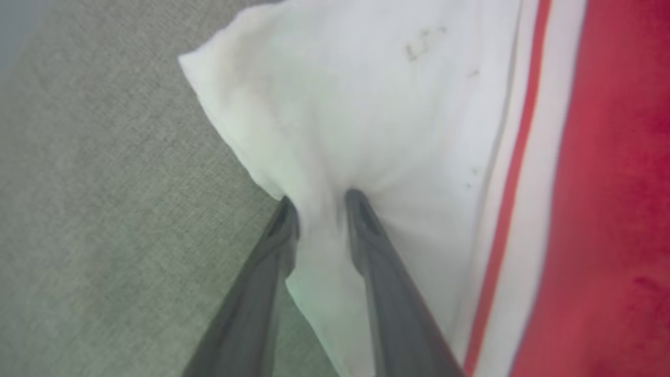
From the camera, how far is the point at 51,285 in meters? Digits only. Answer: 0.089
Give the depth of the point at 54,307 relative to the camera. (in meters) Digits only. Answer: 0.089
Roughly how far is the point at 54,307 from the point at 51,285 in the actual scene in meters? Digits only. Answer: 0.008
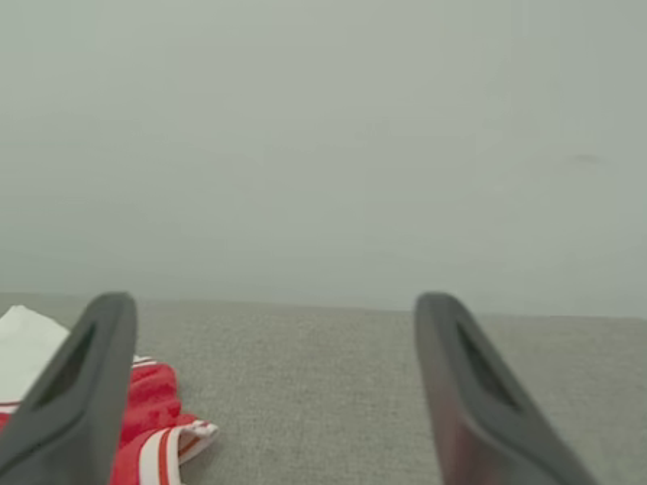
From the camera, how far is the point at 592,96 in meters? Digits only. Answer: 0.597
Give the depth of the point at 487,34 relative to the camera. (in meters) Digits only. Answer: 0.587
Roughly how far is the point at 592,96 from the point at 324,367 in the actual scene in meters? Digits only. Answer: 0.343
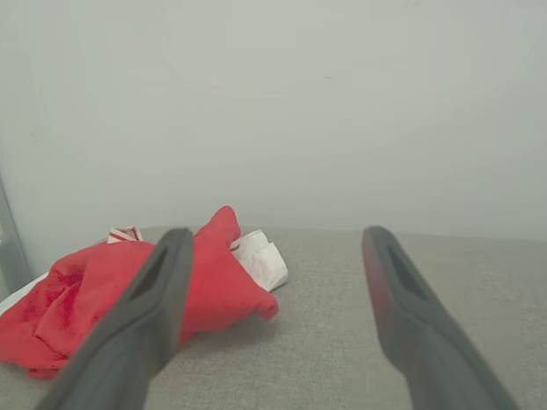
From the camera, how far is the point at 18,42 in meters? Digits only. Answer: 0.707
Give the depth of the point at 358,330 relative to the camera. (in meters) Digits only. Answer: 0.335
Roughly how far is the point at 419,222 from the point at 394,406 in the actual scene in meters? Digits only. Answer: 0.438
